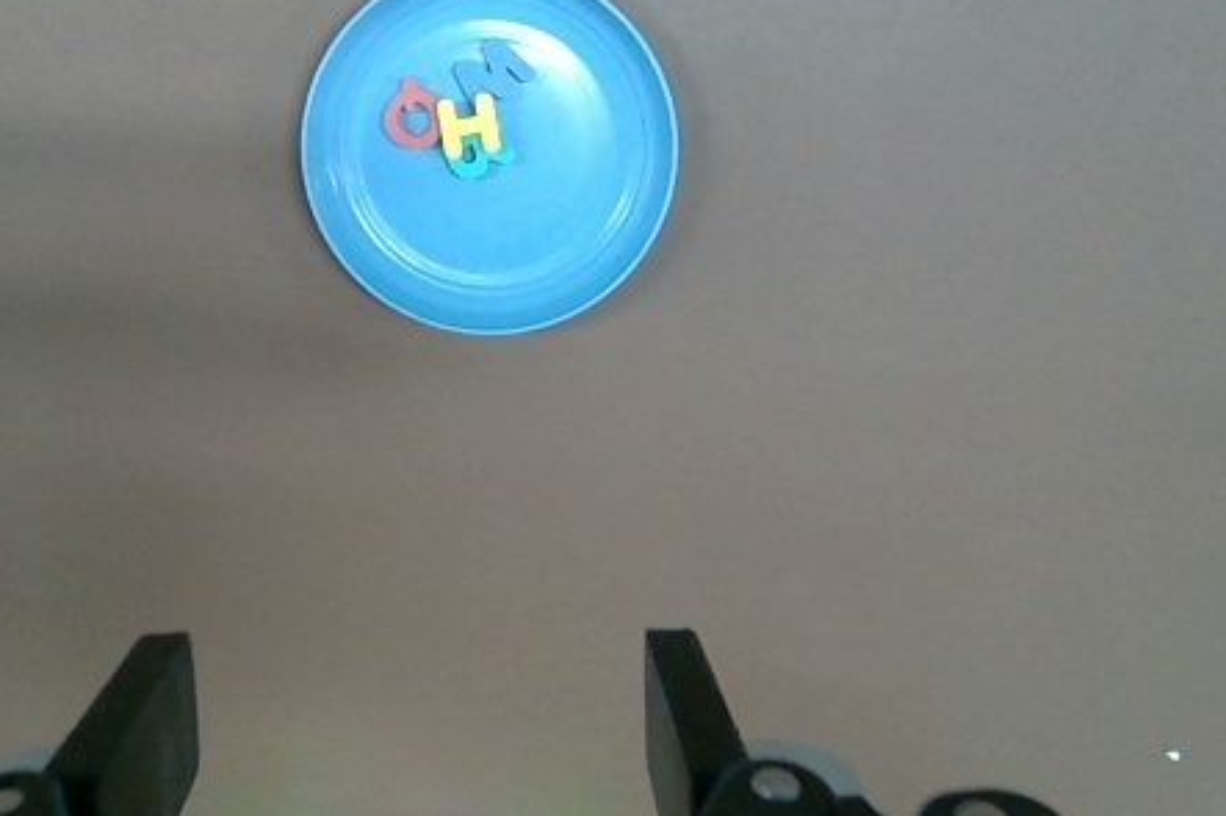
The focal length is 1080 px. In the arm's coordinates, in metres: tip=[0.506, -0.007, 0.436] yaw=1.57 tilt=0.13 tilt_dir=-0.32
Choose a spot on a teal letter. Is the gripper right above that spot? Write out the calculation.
Teal letter: pixel (480, 164)
Going straight down, the gripper lands at: (493, 202)
Offset right in the image ~ -0.007 m
Offset up in the image ~ 0.021 m
Image right, in the arm's axes = (cos(yaw), sin(yaw)) = (cos(1.57), sin(1.57)) = (0.001, 1.000)
Image up, in the arm's axes = (-sin(yaw), cos(yaw)) = (-1.000, 0.001)
Move = offset right * image right + offset up * image up = -0.007 * (0.001, 1.000) + 0.021 * (-1.000, 0.001) = (-0.021, -0.007) m
New position = tip + move = (0.506, -0.007) + (-0.021, -0.007) = (0.485, -0.014) m
Length of the move = sqrt((-0.021)**2 + (-0.007)**2) = 0.022 m
Lined up (within 0.02 m)? 0.022 >= 0.02, so no
